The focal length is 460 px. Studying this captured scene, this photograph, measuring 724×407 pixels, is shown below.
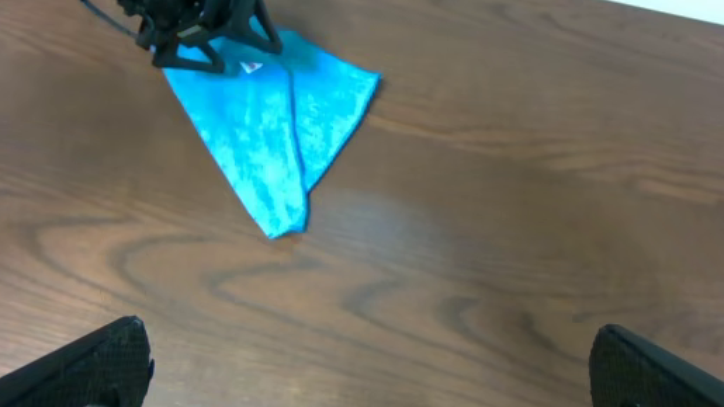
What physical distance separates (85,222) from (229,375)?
218 mm

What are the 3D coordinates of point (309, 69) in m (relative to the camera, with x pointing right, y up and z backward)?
(-0.066, 0.171, -0.576)

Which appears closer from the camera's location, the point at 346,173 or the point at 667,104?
the point at 346,173

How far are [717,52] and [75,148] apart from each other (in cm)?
87.2

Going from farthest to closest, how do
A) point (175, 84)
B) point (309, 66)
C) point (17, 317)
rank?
point (309, 66) → point (175, 84) → point (17, 317)

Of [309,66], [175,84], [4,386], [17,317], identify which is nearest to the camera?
[4,386]

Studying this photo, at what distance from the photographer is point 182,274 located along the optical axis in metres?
0.45

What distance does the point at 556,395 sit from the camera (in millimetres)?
420

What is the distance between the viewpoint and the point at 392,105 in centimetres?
56.2

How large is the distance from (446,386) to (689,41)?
2.075 feet

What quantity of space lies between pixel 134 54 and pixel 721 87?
0.79m

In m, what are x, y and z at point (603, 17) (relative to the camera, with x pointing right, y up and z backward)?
(0.366, 0.281, -0.674)

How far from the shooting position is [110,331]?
8.4 centimetres

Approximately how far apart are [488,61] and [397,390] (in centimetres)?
43.6

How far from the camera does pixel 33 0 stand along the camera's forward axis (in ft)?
1.97

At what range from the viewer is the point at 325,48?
0.60 meters

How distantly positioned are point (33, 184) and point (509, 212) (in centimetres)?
51.1

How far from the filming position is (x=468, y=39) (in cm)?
62.8

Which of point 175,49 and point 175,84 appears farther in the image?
point 175,84

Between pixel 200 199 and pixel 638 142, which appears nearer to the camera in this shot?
pixel 200 199

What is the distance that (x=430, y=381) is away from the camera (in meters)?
0.42

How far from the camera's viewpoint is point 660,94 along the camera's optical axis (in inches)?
23.94

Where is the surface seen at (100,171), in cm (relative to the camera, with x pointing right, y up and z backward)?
(-28.1, 3.4, -49.0)
